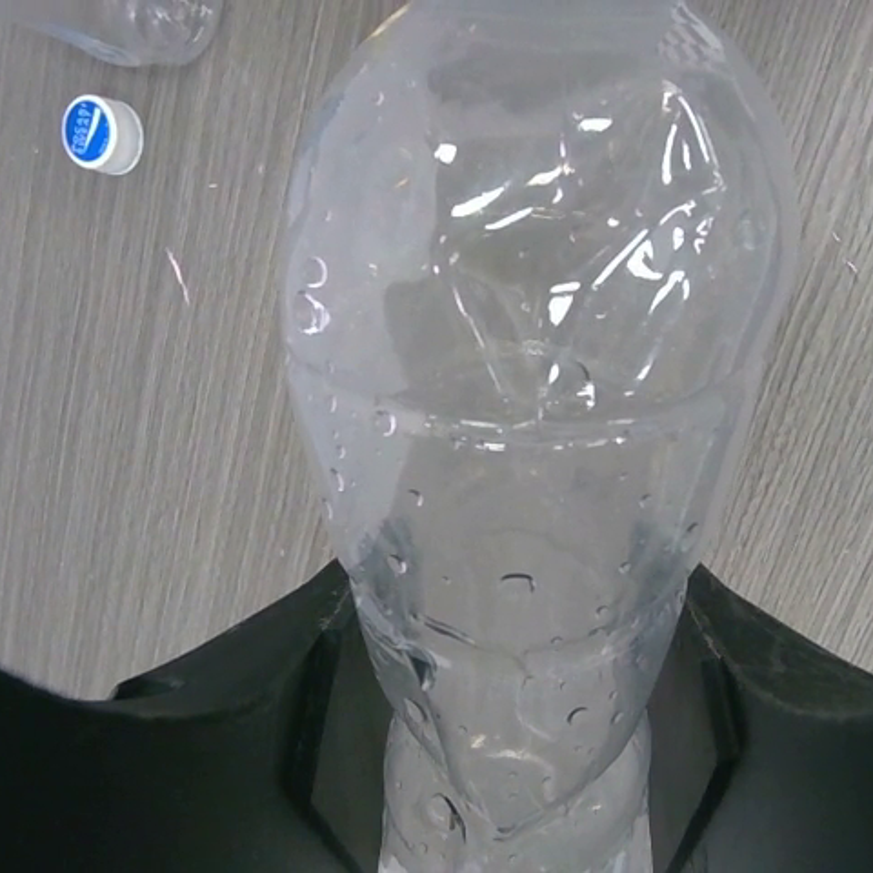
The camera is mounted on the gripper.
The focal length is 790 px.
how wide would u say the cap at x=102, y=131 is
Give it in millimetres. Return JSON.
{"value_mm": 32}
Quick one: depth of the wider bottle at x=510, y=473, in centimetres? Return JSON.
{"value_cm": 7.2}
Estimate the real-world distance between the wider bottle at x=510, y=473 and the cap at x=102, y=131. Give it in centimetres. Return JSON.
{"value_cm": 33.0}
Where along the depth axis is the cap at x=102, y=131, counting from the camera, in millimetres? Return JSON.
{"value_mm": 321}
